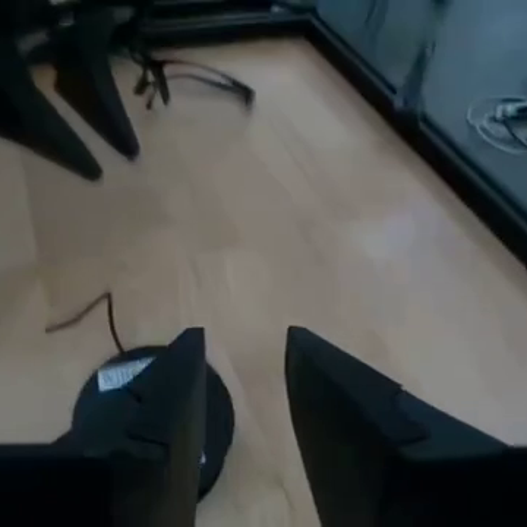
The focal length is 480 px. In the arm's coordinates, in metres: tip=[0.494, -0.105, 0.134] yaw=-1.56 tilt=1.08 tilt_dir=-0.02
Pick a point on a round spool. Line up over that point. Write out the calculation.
Round spool: at (218, 422)
Going straight down, the gripper lands at: (202, 511)
Gap right in the image ≈ 0.004 m
Gap up in the image ≈ 0.026 m
Image right, in the arm's axes = (cos(yaw), sin(yaw)) = (cos(-1.56), sin(-1.56)) = (0.011, -1.000)
Image up, in the arm's axes = (-sin(yaw), cos(yaw)) = (1.000, 0.011)
Move = gap right × image right + gap up × image up = 0.004 × (0.011, -1.000) + 0.026 × (1.000, 0.011) = (0.026, -0.004) m
Target = tip + move = (0.494, -0.105) + (0.026, -0.004) = (0.520, -0.109) m
Distance to move = √(0.026² + (-0.004)²) = 0.026 m
Lined up to begin with (within 0.02 m)? 0.026 ≥ 0.02, so no
